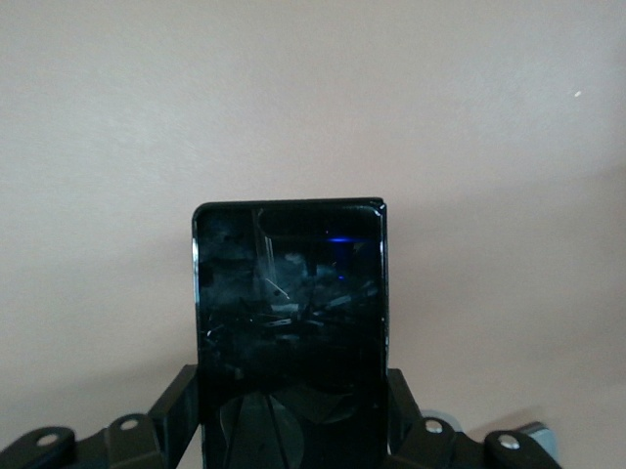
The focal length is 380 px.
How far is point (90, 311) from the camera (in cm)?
27.0
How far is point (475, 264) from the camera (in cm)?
32.6
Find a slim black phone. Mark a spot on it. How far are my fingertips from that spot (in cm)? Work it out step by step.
Where the fingertips would meet: at (292, 381), depth ≈ 16.4 cm
Slim black phone: at (291, 298), depth ≈ 13.2 cm
Forward = object depth − fingertip depth = 13.2 − 16.4 = -3.2 cm
Right of the fingertips ≈ 0.2 cm
Down from the fingertips ≈ -4.1 cm
Total distance = √(forward² + right² + down²) = √((-3.2)² + 0.2² + (-4.1)²) = 5.2 cm
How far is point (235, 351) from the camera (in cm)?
13.4
